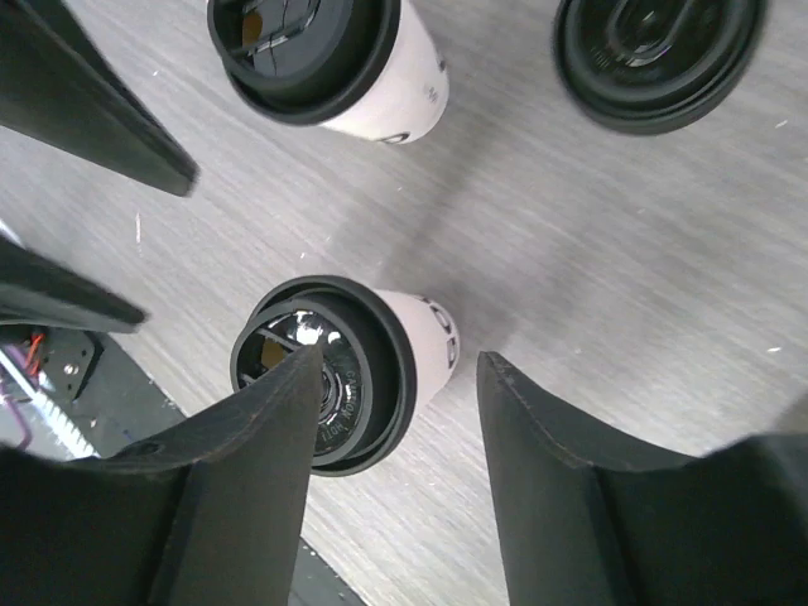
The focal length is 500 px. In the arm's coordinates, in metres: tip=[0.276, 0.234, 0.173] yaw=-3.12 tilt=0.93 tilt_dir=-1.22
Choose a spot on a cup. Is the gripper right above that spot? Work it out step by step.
Cup: at (392, 344)
Spot straight below the gripper: (506, 330)
Offset right in the picture ≈ -0.024 m
Offset up in the picture ≈ 0.001 m
Picture right, in the arm's axes = (cos(yaw), sin(yaw)) = (cos(-3.12), sin(-3.12)) = (-1.000, -0.022)
Picture up, in the arm's axes = (-sin(yaw), cos(yaw)) = (0.022, -1.000)
Move = offset right × picture right + offset up × picture up = -0.024 × (-1.000, -0.022) + 0.001 × (0.022, -1.000) = (0.024, 0.000) m
Goal = tip + move = (0.276, 0.234) + (0.024, 0.000) = (0.300, 0.234) m
Distance to move = √(0.024² + 0.000²) = 0.024 m
Lined up (within 0.02 m)? 0.024 ≥ 0.02, so no
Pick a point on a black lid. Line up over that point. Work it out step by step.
Black lid: at (647, 66)
Spot straight below the gripper: (506, 330)
Offset right in the picture ≈ 0.073 m
Offset up in the picture ≈ 0.122 m
Picture right, in the arm's axes = (cos(yaw), sin(yaw)) = (cos(-3.12), sin(-3.12)) = (-1.000, -0.022)
Picture up, in the arm's axes = (-sin(yaw), cos(yaw)) = (0.022, -1.000)
Move = offset right × picture right + offset up × picture up = 0.073 × (-1.000, -0.022) + 0.122 × (0.022, -1.000) = (-0.070, -0.124) m
Goal = tip + move = (0.276, 0.234) + (-0.070, -0.124) = (0.206, 0.110) m
Distance to move = √((-0.070)² + (-0.124)²) = 0.142 m
Lined up already (within 0.02 m)? 0.142 ≥ 0.02, so no
